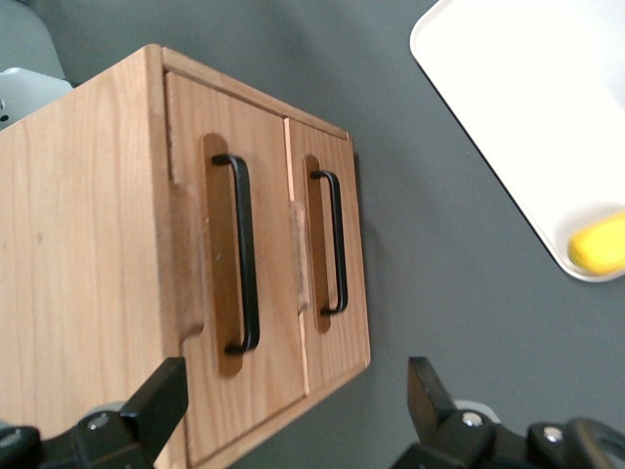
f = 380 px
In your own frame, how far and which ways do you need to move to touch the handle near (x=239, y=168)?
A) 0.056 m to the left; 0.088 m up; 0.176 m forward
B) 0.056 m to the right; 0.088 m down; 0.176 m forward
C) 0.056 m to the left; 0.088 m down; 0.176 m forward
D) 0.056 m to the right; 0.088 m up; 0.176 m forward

A

